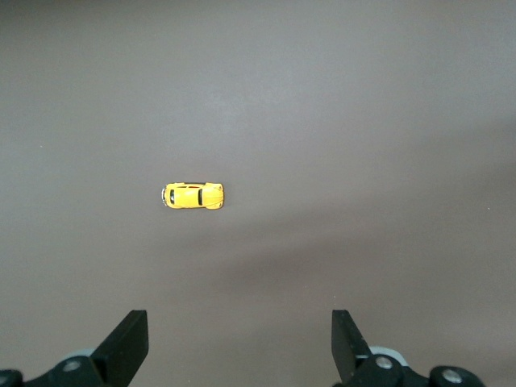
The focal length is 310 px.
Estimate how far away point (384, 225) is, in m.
0.60
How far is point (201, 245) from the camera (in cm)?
59.8
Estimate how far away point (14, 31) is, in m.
0.54
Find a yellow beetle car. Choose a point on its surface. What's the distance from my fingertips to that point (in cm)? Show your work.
Where the fingertips would meet: at (240, 315), depth: about 16.4 cm
Yellow beetle car: at (178, 195), depth: about 55.0 cm
Forward = object depth - fingertip depth = 55.0 - 16.4 = 38.6 cm
Right of the fingertips: about -13.4 cm
Down from the fingertips: about -6.5 cm
Distance = sqrt(forward^2 + right^2 + down^2) = sqrt(38.6^2 + (-13.4)^2 + (-6.5)^2) = 41.4 cm
